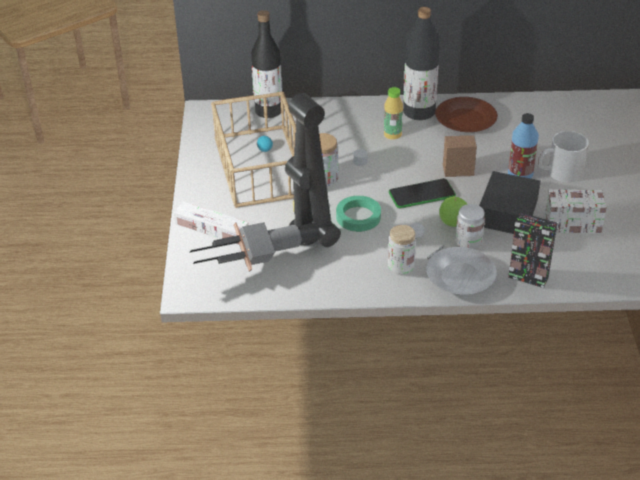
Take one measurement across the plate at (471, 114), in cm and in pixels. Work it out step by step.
Actual span ≈ 16.6 cm
Endpoints: (435, 114), (497, 114)
Span in the image = 497 - 435 = 62 px
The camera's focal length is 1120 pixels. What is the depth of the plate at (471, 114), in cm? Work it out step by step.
Depth = focal length × actual span / span in the image = 1120 × 16.6 / 62 = 299.9 cm
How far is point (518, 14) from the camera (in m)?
3.012
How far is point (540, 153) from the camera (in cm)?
289.4
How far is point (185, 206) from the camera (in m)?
2.693
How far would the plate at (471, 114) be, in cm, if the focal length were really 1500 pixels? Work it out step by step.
Depth = focal length × actual span / span in the image = 1500 × 16.6 / 62 = 401.6 cm
